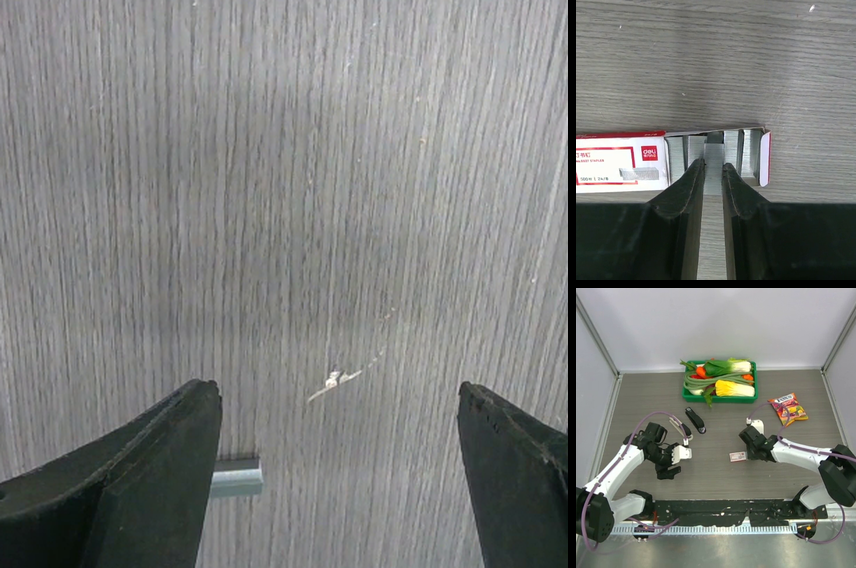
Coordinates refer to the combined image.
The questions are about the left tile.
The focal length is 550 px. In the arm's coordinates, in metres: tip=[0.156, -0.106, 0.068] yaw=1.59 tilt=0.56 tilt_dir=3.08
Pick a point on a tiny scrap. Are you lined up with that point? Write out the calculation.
Tiny scrap: pixel (341, 380)
Going straight down, the gripper lands at: (330, 327)
Gap right in the picture: about 0.005 m
Gap up in the picture: about -0.022 m
Picture right, in the arm's axes = (cos(yaw), sin(yaw)) = (cos(1.59), sin(1.59)) = (-0.019, 1.000)
Picture up, in the arm's axes = (-sin(yaw), cos(yaw)) = (-1.000, -0.019)
Move = gap right * picture right + gap up * picture up = 0.005 * (-0.019, 1.000) + (-0.022) * (-1.000, -0.019) = (0.022, 0.005) m
Target = tip + move = (0.156, -0.106) + (0.022, 0.005) = (0.178, -0.101) m
Distance to move = sqrt(0.022^2 + 0.005^2) = 0.023 m
Lined up (within 0.02 m)? 0.023 >= 0.02, so no
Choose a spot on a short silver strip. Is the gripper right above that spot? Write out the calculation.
Short silver strip: pixel (238, 478)
Going straight down, the gripper lands at: (330, 327)
Gap right in the picture: about -0.037 m
Gap up in the picture: about -0.063 m
Picture right, in the arm's axes = (cos(yaw), sin(yaw)) = (cos(1.59), sin(1.59)) = (-0.019, 1.000)
Picture up, in the arm's axes = (-sin(yaw), cos(yaw)) = (-1.000, -0.019)
Move = gap right * picture right + gap up * picture up = -0.037 * (-0.019, 1.000) + (-0.063) * (-1.000, -0.019) = (0.064, -0.036) m
Target = tip + move = (0.156, -0.106) + (0.064, -0.036) = (0.220, -0.142) m
Distance to move = sqrt(0.064^2 + (-0.036)^2) = 0.073 m
Lined up (within 0.02 m)? 0.073 >= 0.02, so no
